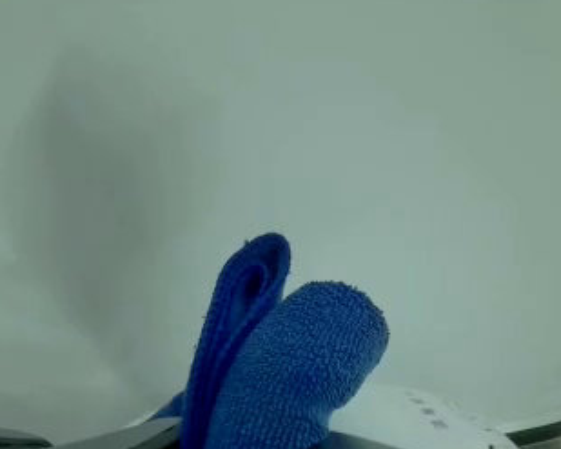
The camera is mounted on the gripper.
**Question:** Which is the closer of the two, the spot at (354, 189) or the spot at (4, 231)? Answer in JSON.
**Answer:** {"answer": "spot at (354, 189)"}

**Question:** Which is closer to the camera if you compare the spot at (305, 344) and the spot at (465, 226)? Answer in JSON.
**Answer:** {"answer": "spot at (305, 344)"}

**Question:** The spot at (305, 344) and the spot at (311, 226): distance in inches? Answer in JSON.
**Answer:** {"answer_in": 9.3}

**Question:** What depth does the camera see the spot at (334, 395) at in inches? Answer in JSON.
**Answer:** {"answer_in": 2.9}

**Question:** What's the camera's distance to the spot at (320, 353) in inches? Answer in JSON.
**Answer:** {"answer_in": 3.1}

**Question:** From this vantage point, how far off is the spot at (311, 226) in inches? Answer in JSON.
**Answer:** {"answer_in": 12.3}

